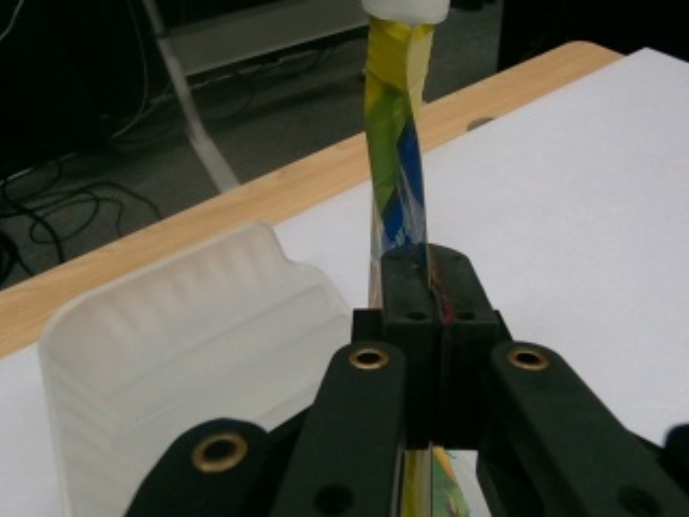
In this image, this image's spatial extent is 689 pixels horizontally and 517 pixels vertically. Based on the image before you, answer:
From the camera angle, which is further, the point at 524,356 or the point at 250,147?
the point at 250,147

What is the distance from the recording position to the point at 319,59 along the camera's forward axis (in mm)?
2042

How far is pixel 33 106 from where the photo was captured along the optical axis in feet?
4.81

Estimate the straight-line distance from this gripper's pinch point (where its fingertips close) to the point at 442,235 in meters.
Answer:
0.27

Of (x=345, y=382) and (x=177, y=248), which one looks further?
(x=177, y=248)

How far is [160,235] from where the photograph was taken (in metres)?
0.43

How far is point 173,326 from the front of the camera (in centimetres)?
27.1

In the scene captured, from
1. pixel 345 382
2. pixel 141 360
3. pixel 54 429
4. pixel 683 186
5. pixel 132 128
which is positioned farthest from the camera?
pixel 132 128

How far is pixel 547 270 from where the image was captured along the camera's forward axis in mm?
337

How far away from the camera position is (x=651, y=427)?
0.833 feet

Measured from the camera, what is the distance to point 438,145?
0.48 metres

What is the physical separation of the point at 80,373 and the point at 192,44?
4.983 ft

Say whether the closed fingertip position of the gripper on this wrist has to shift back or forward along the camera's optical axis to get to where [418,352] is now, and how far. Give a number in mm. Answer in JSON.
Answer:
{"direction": "back", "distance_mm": 32}

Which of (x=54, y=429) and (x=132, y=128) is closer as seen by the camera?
(x=54, y=429)

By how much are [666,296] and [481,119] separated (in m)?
0.28

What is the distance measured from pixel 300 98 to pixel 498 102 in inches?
56.19

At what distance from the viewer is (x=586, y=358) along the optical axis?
28.6 cm

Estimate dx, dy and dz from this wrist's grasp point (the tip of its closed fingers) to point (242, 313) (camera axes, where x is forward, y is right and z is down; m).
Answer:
(0.161, -0.075, 0.024)

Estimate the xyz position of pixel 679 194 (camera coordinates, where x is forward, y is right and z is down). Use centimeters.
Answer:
(37.1, 28.1, -5.3)

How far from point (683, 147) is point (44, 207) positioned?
5.685 ft

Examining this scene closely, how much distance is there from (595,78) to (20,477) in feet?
2.02

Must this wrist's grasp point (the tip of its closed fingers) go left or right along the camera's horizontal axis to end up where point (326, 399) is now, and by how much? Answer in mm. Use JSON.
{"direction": "left", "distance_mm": 20}

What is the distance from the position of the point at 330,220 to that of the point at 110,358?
200 millimetres

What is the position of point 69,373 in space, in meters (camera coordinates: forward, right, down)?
(0.229, -0.129, 0.055)

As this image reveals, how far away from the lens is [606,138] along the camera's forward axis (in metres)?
0.43

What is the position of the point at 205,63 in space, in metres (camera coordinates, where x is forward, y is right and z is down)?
(1.567, -0.454, -0.642)

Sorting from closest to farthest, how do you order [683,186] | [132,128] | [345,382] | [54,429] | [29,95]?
[345,382] < [54,429] < [683,186] < [29,95] < [132,128]
